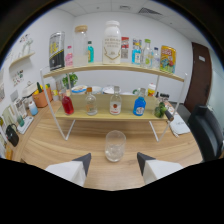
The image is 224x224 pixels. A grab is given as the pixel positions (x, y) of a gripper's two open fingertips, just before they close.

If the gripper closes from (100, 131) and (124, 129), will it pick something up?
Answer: No

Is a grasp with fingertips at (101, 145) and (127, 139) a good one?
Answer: Yes

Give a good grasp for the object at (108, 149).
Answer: [[103, 141], [128, 143]]

